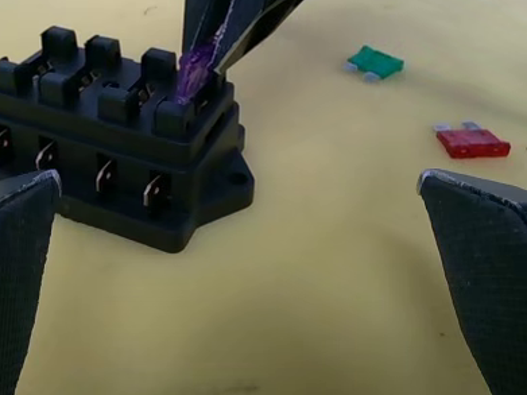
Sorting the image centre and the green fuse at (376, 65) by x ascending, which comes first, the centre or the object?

the centre

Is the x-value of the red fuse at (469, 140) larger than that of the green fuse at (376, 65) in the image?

yes

